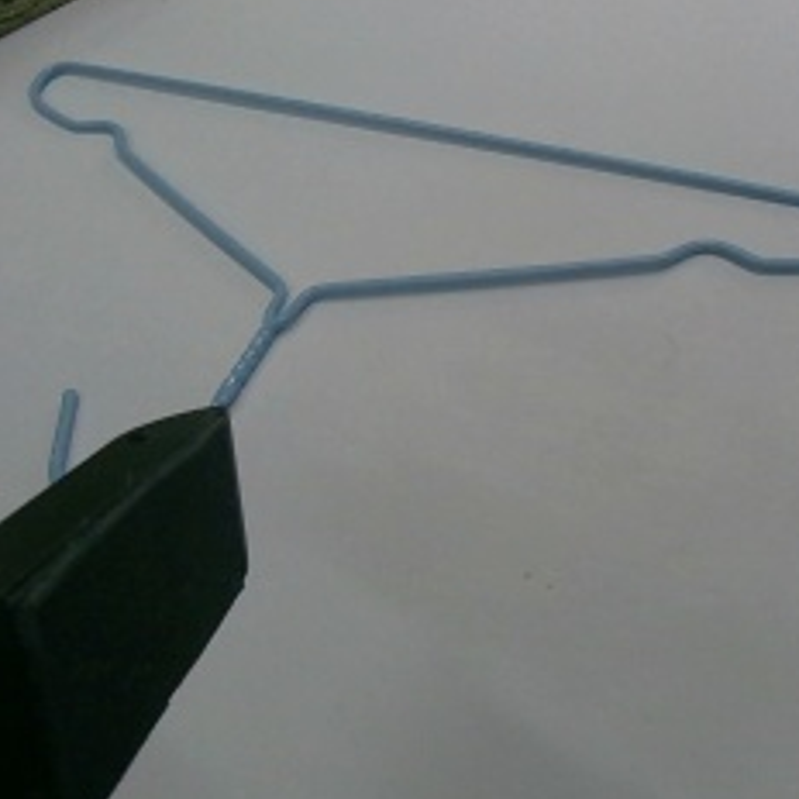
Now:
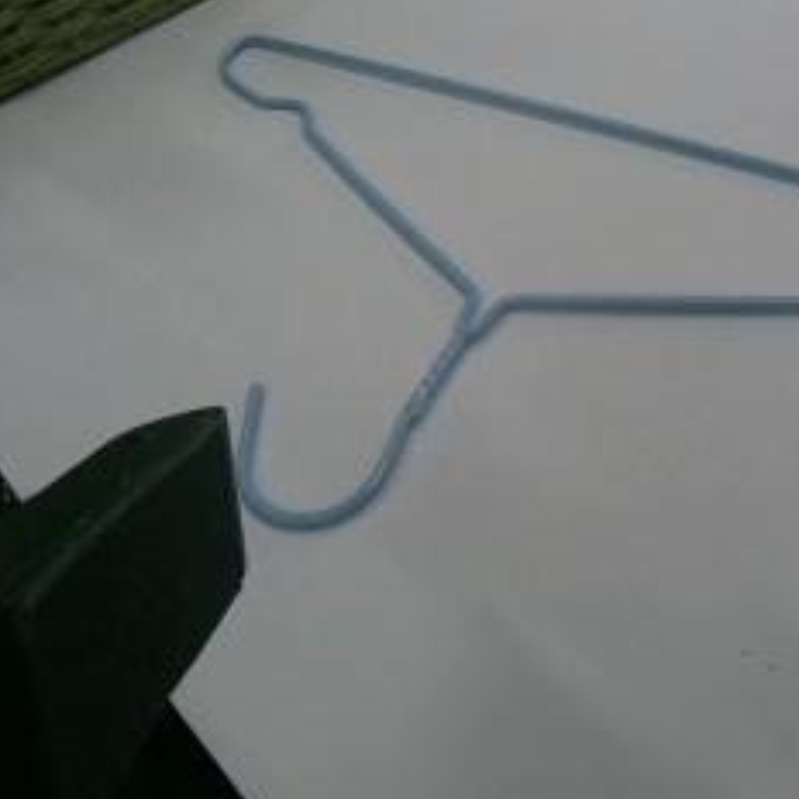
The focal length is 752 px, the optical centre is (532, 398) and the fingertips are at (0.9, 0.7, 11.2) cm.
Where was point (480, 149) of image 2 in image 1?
[288, 156]
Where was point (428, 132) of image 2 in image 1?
[239, 144]
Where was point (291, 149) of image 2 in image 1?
[105, 169]
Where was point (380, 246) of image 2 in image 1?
[192, 252]
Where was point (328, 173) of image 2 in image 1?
[142, 189]
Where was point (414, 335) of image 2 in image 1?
[225, 332]
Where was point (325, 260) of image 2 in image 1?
[138, 269]
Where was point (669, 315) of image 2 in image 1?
[463, 290]
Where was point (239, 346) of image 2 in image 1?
[53, 356]
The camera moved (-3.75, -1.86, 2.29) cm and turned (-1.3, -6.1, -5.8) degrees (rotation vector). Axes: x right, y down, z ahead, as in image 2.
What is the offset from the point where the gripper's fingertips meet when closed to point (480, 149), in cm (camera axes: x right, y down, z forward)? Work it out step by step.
In image 1: (288, 156)
Lens distortion: small
Corrected for the turn = (288, 156) rotated by (1.3, 6.1, 5.8) degrees = (398, 125)
Shift in x = 398 - 480 = -82 px
Pixels from centre = 398 - 532 = -134 px
Depth = (focal length * move right - pixels from centre * move ahead) / shift = (752 * (-3.75) - (-134) * 2.29) / (-82) = (-2820 - (-306.86)) / (-82) = -2513.14 / (-82) = 30.6 cm
Right of the camera = (x - centre x) * depth / focal length = (480 - 532) * 30.6 / 752 = -2.1 cm
Down from the camera = (y - centre y) * depth / focal length = (149 - 398) * 30.6 / 752 = -10.1 cm
From the fingertips = (right, down, depth) - fingertips = (-2.1, -10.1, 30.6) - (0.9, 0.7, 11.2) = (-3.0, -10.8, 19.4) cm
If I closed now, would that point be between the fingertips? no
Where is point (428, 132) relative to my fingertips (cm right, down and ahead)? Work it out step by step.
In image 1: (239, 144)
Lens distortion: small
Corrected for the turn = (239, 144) rotated by (1.3, 6.1, 5.8) degrees = (353, 110)
Shift in x = 353 - 428 = -75 px
Pixels from centre = 353 - 532 = -179 px
Depth = (focal length * move right - pixels from centre * move ahead) / shift = (752 * (-3.75) - (-179) * 2.29) / (-75) = (-2820 - (-409.91)) / (-75) = -2410.09 / (-75) = 32.1 cm
Right of the camera = (x - centre x) * depth / focal length = (428 - 532) * 32.1 / 752 = -4.4 cm
Down from the camera = (y - centre y) * depth / focal length = (132 - 398) * 32.1 / 752 = -11.4 cm
From the fingertips = (right, down, depth) - fingertips = (-4.4, -11.4, 32.1) - (0.9, 0.7, 11.2) = (-5.3, -12.1, 20.9) cm
If I closed now, would that point be between the fingertips? no
